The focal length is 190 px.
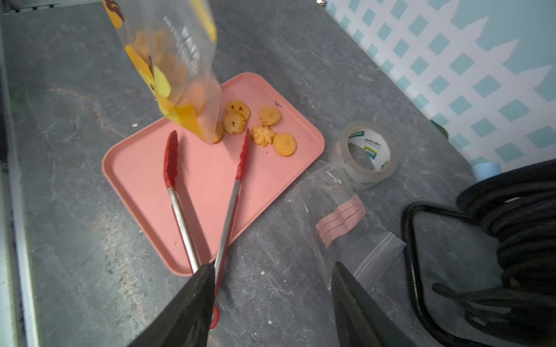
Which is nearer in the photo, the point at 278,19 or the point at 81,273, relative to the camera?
the point at 81,273

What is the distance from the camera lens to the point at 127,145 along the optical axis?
30.2 cm

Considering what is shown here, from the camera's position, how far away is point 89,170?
0.932 feet

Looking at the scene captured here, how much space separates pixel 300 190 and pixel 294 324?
0.557 feet

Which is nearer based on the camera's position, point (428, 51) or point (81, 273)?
point (81, 273)

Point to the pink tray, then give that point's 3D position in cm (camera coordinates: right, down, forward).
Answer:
(144,180), at (-19.1, 1.7, 28.8)

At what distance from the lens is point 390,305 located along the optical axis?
10.76 inches

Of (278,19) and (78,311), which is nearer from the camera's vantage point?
(78,311)

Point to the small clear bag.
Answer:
(342,220)

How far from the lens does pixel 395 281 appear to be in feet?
0.944

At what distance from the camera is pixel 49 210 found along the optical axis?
0.839 ft

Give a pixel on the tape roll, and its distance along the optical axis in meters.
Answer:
[363, 153], 0.372 meters

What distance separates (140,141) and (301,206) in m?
0.274

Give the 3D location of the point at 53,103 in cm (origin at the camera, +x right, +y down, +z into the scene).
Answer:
(-36.1, -9.8, 31.8)

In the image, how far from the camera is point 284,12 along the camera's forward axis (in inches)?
20.57

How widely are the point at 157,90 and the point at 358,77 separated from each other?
42.9 centimetres

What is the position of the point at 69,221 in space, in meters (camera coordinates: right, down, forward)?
(-0.267, 0.065, 0.255)

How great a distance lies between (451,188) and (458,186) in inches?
0.77

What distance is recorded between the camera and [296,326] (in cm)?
24.7

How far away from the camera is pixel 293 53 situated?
46.0 centimetres
